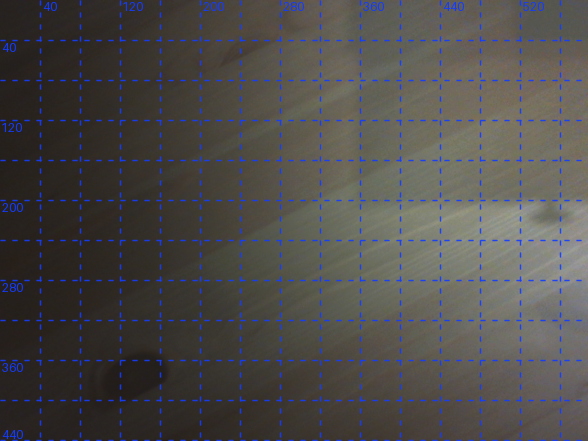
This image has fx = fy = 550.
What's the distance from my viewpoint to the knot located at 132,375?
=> 27.1cm
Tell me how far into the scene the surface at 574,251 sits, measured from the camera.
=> 27.8cm
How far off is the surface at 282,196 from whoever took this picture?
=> 29.2cm
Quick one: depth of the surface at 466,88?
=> 30.3cm
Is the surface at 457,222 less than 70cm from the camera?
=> yes
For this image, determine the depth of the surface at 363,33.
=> 31.4cm
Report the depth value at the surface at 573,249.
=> 27.8cm
